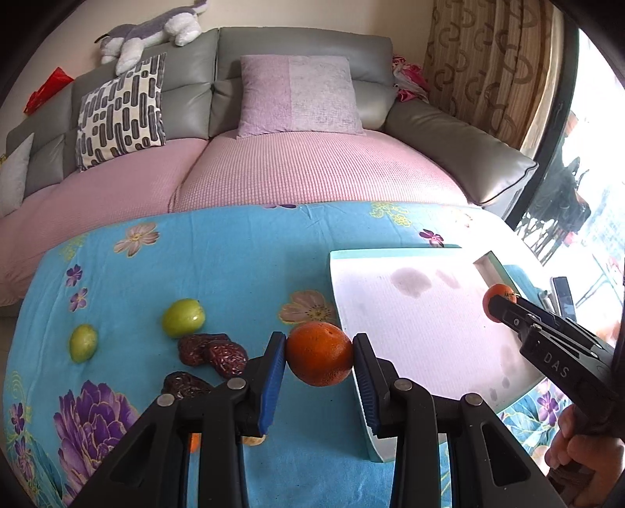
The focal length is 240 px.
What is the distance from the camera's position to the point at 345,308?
267mm

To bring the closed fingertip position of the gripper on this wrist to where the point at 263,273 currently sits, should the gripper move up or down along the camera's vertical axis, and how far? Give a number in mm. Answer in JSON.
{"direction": "up", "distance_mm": 37}

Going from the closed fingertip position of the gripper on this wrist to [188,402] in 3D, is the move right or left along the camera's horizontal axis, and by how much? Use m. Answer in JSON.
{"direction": "left", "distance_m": 0.048}

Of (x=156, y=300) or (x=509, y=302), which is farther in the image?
(x=156, y=300)

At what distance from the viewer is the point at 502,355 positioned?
23.5cm

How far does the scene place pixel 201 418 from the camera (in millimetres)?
65

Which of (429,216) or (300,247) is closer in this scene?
(300,247)

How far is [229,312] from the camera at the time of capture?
252mm

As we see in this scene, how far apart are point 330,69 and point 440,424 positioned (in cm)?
92.6

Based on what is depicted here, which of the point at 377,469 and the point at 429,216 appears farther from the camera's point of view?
the point at 429,216

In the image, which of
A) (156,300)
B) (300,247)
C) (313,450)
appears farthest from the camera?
(300,247)

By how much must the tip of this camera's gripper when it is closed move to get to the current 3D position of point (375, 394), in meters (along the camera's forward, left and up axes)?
(-0.055, -0.021, -0.007)

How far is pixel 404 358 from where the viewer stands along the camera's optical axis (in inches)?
9.11

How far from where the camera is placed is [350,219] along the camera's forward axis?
14.84 inches

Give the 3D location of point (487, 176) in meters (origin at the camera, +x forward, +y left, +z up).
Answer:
(0.503, -0.477, 0.279)

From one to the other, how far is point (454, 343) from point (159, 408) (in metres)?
0.289

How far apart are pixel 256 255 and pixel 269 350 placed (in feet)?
0.732

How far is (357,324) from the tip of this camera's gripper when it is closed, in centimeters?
13.3

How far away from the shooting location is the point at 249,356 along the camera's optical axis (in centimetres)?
22.2

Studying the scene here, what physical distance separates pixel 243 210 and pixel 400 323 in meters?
0.287

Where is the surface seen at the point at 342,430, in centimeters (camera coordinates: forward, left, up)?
(18.2, -2.3, -13.9)

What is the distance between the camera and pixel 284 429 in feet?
0.585

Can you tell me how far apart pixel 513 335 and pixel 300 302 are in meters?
0.312

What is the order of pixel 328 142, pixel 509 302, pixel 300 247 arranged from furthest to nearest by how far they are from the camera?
pixel 328 142 > pixel 300 247 > pixel 509 302

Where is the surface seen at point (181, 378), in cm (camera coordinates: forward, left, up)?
(17.4, 11.9, -9.1)

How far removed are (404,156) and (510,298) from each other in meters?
0.560

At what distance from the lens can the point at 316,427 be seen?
0.182 metres
